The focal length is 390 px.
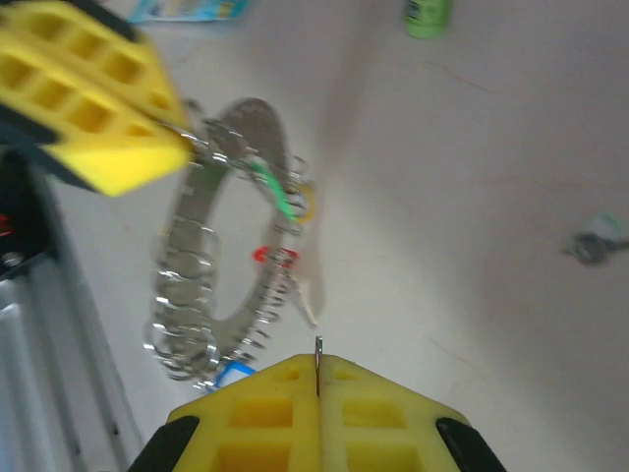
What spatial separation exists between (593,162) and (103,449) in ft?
1.488

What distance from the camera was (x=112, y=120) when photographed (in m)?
0.120

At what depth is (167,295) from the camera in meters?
0.144

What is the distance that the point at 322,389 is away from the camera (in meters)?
0.073

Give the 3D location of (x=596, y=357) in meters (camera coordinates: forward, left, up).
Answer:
(0.262, -0.194, -0.083)

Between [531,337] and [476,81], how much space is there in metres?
0.256

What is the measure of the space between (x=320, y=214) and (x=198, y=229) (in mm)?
205

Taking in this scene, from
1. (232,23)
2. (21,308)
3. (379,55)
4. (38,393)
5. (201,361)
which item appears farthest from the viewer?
(232,23)

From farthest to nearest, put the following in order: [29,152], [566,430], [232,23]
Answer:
[232,23], [566,430], [29,152]

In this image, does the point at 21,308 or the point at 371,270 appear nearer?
the point at 371,270

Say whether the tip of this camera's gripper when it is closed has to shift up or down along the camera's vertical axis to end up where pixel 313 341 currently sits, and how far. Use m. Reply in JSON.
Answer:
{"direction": "down", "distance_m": 0.047}

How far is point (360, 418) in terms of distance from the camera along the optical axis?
0.073m

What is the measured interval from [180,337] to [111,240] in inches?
10.00

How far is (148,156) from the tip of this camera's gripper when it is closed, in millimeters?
87

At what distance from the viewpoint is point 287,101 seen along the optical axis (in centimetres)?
41.0

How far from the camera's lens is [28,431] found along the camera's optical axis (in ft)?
0.961

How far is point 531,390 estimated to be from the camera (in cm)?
25.9

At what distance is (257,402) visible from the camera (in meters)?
0.071

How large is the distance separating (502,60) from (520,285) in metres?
0.246

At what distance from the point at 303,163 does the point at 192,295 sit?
239mm

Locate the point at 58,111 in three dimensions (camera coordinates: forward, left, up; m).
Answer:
(0.116, 0.077, 0.038)

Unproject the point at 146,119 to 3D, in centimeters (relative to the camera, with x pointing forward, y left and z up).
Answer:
(12.4, 5.3, 3.7)

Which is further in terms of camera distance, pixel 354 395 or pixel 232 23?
pixel 232 23

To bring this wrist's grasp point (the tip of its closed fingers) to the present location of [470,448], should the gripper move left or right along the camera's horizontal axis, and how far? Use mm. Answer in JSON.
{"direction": "right", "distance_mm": 22}

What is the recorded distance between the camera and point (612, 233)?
0.297 m

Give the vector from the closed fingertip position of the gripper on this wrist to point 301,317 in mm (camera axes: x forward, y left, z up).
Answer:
(210, 10, -30)

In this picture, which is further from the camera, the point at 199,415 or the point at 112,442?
the point at 112,442
